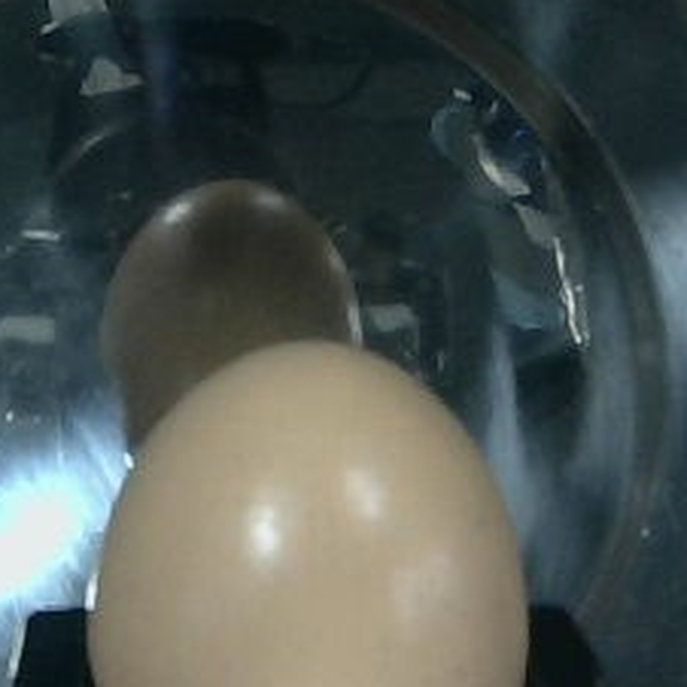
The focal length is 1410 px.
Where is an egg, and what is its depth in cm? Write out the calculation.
Position in the image: (308, 624)
Opposite edges: (89, 627), (524, 627)
Apparent size = 524 - 89 = 435 px
Real size ~ 4.3 cm
Depth = focal length * real size / apparent size = 1410 * 4.3 / 435 = 13.9 cm
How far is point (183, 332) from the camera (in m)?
0.17
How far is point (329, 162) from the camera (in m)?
0.17
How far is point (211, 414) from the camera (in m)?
0.14
